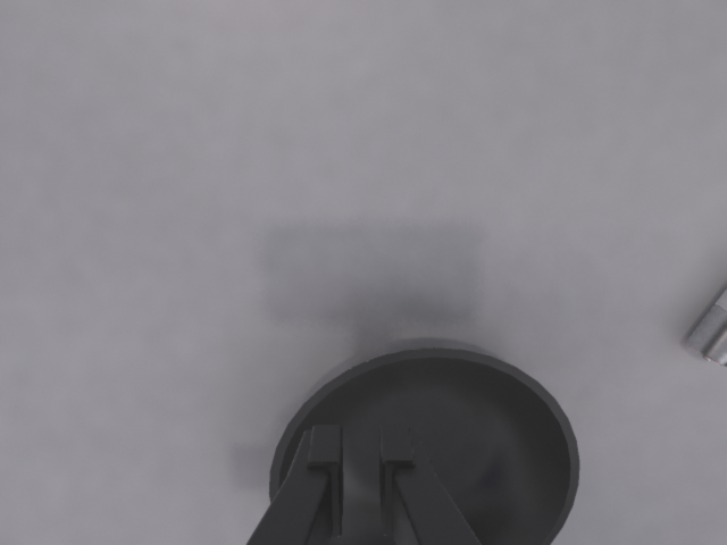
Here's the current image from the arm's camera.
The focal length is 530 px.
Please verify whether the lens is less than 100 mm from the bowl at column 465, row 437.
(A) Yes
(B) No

(B)

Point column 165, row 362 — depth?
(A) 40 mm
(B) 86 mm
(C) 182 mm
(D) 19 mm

(C)

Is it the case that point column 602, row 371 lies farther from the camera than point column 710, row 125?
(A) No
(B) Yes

(B)

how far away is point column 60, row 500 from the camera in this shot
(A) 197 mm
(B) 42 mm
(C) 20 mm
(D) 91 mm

(A)

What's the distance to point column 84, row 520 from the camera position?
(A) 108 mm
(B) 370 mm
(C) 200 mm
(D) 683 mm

(C)

